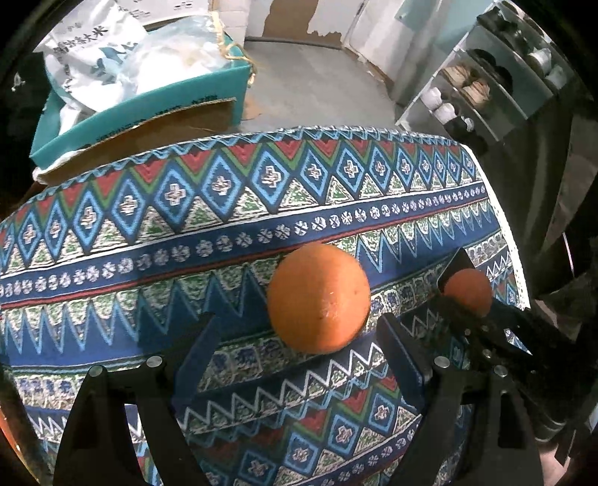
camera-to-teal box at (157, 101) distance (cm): 21.0
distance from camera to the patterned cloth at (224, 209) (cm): 15.4
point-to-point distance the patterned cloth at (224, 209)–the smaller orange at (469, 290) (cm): 18.9
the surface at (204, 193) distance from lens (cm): 14.8
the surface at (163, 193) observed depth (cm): 13.9
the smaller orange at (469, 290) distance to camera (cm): 13.3
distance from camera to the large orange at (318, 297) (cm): 10.6
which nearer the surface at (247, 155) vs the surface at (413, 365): surface at (413, 365)
